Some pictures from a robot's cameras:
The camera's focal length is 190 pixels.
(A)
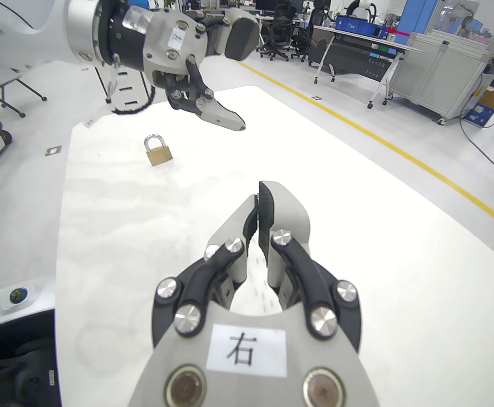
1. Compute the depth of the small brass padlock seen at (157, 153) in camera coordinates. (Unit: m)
About 0.375 m.
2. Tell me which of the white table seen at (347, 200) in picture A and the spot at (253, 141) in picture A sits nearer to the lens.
The white table seen at (347, 200) in picture A.
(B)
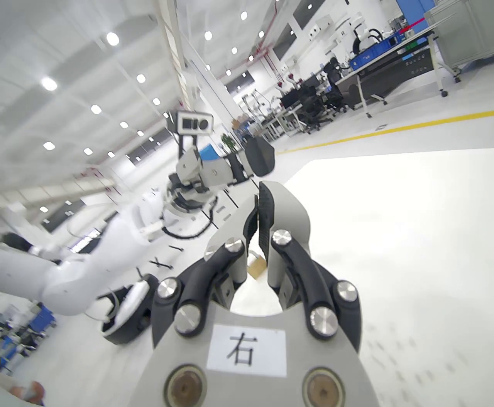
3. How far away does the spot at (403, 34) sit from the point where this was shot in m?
About 2.092 m.
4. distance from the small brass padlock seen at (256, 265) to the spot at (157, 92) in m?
About 6.600 m.
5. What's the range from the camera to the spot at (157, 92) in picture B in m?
About 5.370 m.
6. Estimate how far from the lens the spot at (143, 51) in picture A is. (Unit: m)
About 0.163 m.
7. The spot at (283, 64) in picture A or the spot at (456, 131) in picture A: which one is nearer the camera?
The spot at (456, 131) in picture A.
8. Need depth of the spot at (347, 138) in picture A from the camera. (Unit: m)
About 1.880 m.
